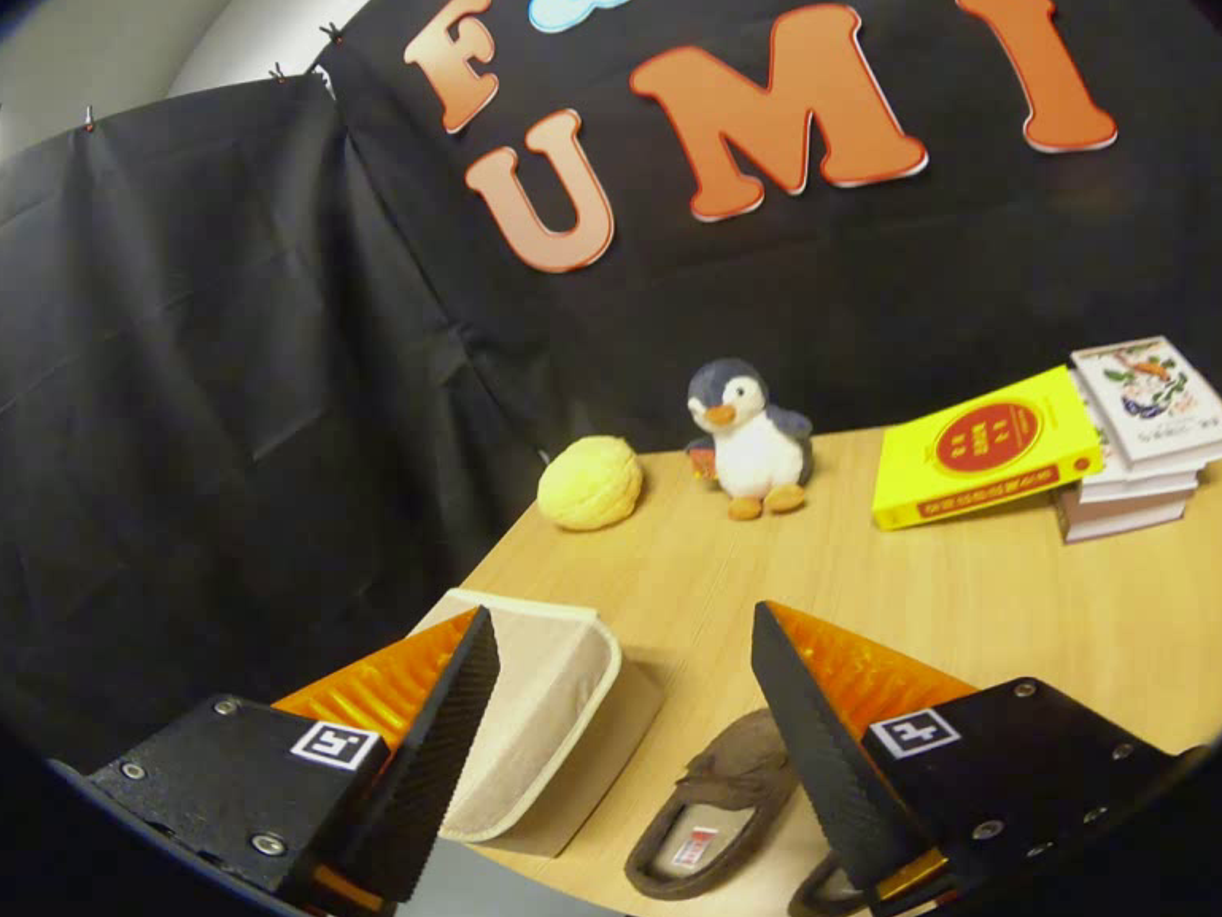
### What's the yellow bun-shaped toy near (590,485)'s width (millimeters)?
Close to 157 millimeters.

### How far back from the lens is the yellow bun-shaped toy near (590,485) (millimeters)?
That's 769 millimeters.

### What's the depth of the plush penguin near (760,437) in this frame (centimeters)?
67.5 centimeters, roughly.

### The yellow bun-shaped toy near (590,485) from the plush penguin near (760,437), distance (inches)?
10.4 inches

